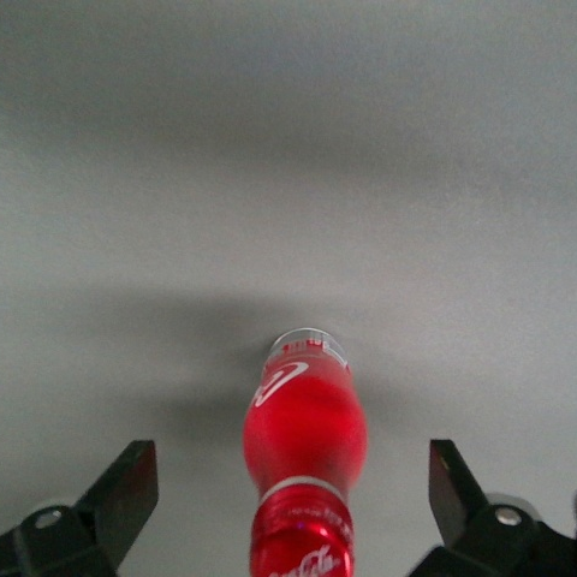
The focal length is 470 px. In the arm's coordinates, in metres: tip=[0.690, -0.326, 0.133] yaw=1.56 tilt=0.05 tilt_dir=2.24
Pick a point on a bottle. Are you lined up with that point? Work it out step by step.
Bottle: at (302, 475)
Spot straight below the gripper: (287, 448)
Error right in the picture ≈ 0.005 m
Error up in the picture ≈ 0.002 m
Picture right, in the arm's axes = (cos(yaw), sin(yaw)) = (cos(1.56), sin(1.56)) = (0.011, 1.000)
Picture up, in the arm's axes = (-sin(yaw), cos(yaw)) = (-1.000, 0.011)
Move = error right × picture right + error up × picture up = 0.005 × (0.011, 1.000) + 0.002 × (-1.000, 0.011) = (-0.002, 0.005) m
Target = tip + move = (0.690, -0.326) + (-0.002, 0.005) = (0.688, -0.321) m
Length of the move = √((-0.002)² + 0.005²) = 0.005 m
Lined up (within 0.02 m)? 0.005 < 0.02, so yes
